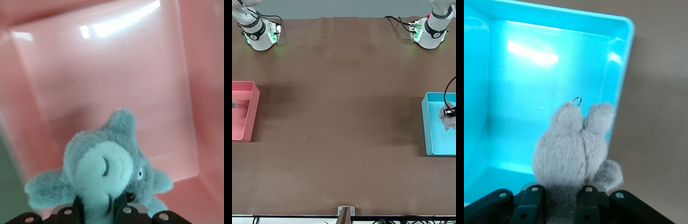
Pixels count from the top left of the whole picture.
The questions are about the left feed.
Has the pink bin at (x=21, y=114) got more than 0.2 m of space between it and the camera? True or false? True
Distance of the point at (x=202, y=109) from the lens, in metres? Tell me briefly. The point at (x=202, y=109) sits about 0.294 m away.
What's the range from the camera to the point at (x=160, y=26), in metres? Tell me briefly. Roughly 0.284 m.
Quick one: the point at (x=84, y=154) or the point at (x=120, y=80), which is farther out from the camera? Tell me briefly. The point at (x=120, y=80) is more distant.
